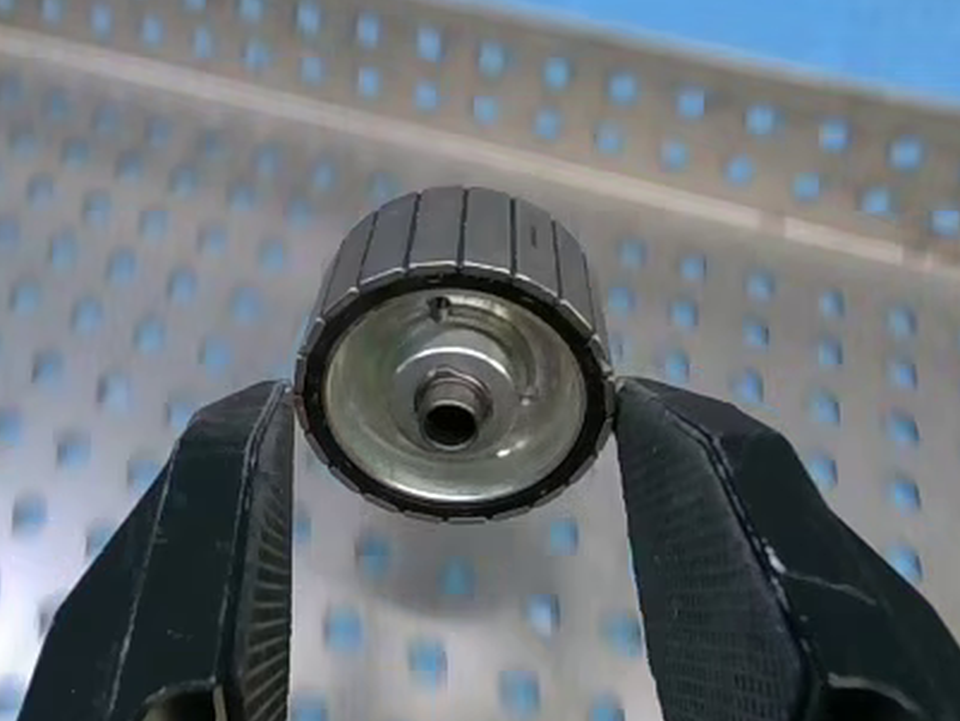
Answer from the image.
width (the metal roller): 33 mm.
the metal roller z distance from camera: 104 mm.
